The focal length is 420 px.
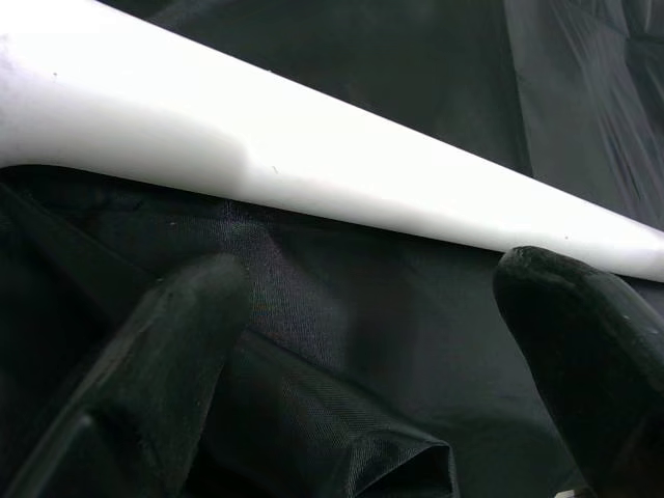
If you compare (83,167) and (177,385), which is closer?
(177,385)

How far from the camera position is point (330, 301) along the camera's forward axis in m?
0.135

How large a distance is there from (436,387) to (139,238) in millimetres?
105

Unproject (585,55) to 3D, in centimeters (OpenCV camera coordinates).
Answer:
(19.1, -14.5, 31.6)

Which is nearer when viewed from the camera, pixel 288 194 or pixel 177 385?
pixel 177 385

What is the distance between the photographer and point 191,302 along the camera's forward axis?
7.2cm

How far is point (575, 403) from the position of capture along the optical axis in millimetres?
71

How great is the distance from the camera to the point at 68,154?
9.7 centimetres

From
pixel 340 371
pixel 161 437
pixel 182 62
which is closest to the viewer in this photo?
pixel 161 437

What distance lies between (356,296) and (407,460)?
52 mm

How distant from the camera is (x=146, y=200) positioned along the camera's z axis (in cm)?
11.5

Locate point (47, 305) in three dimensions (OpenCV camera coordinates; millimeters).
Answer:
(-67, 14, 97)

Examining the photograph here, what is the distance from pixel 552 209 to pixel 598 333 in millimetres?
118

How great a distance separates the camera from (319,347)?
0.128 metres

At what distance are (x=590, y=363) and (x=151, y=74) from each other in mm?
106

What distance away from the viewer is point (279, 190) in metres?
0.120

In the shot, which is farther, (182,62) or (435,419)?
(435,419)

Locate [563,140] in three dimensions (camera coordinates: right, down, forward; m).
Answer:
(0.139, -0.064, 0.252)

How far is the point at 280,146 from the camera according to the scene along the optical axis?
11.1 centimetres

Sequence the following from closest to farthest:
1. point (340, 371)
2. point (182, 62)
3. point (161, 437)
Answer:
point (161, 437)
point (182, 62)
point (340, 371)

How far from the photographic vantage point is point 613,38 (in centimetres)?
35.8

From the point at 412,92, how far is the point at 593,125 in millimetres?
167

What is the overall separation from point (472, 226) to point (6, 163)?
0.137 m
